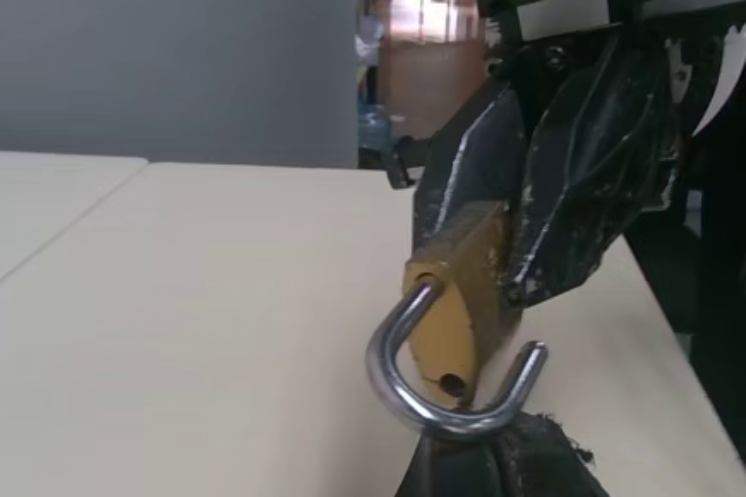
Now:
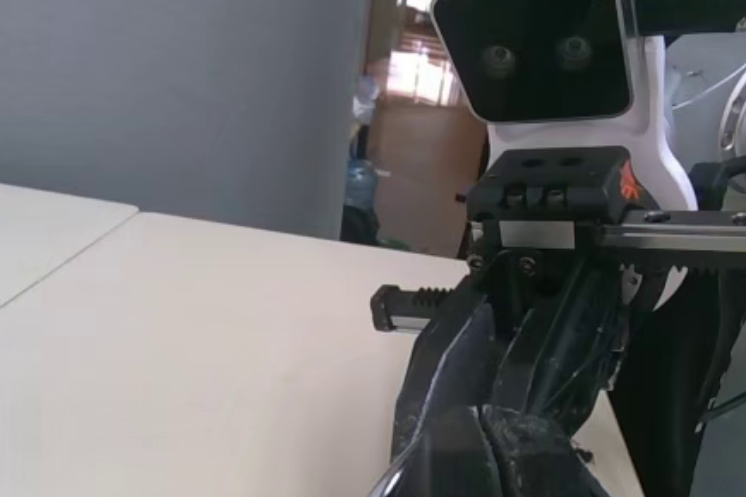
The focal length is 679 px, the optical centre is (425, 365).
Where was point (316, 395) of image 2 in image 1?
[342, 316]
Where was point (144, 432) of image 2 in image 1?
[170, 367]
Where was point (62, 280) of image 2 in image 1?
[77, 234]
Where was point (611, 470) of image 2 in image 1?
[657, 361]
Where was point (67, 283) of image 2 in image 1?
[82, 236]
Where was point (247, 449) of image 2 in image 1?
[276, 373]
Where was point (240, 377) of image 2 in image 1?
[263, 307]
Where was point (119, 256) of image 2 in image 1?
[131, 206]
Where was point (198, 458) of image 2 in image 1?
[226, 386]
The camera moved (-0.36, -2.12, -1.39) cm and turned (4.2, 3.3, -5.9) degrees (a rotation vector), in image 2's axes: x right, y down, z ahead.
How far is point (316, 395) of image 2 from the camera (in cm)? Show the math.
Same point in image 1: (342, 316)
Lens distortion: small
With the camera's turn undone = (342, 316) rotated by (-4.2, -3.3, 5.9) degrees = (305, 355)
Disparity in y = 355 − 395 = -40 px
Pixels from centre = 355 − 365 = -10 px
Depth = (focal length × move down − pixels from centre × move ahead) ÷ disparity = (679 × (-2.12) − (-10) × (-1.39)) ÷ (-40) = (-1439.48 − 13.9) ÷ (-40) = -1453.38 ÷ (-40) = 36.3 cm
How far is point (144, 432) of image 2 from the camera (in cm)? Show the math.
Same point in image 1: (170, 367)
Lens distortion: small
With the camera's turn undone = (170, 367) rotated by (-4.2, -3.3, 5.9) degrees = (123, 388)
Disparity in y = 388 − 432 = -44 px
Pixels from centre = 388 − 365 = 23 px
Depth = (focal length × move down − pixels from centre × move ahead) ÷ disparity = (679 × (-2.12) − 23 × (-1.39)) ÷ (-44) = (-1439.48 − (-31.97)) ÷ (-44) = -1407.51 ÷ (-44) = 32.0 cm
